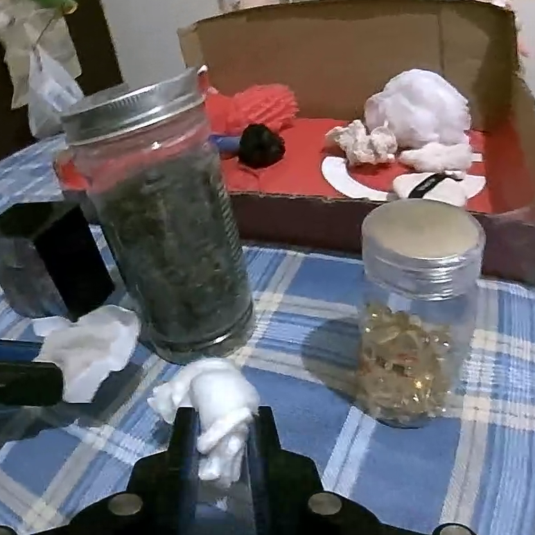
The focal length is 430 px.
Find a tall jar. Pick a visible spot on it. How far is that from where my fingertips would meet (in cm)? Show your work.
Where the fingertips would meet: at (223, 429), depth ≈ 12.9 cm
Tall jar: at (141, 146), depth ≈ 13.9 cm
Forward = object depth - fingertip depth = 13.9 - 12.9 = 1.0 cm
Right of the fingertips ≈ -2.9 cm
Down from the fingertips ≈ -9.4 cm
Straight-line distance = sqrt(forward^2 + right^2 + down^2) = sqrt(1.0^2 + (-2.9)^2 + (-9.4)^2) = 9.9 cm
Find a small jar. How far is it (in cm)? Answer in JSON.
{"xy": [422, 249], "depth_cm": 11.3}
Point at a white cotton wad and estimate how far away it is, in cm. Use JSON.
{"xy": [418, 105], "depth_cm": 30.5}
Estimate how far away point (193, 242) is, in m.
0.17
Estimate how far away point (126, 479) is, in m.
0.16
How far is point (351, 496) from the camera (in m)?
0.14
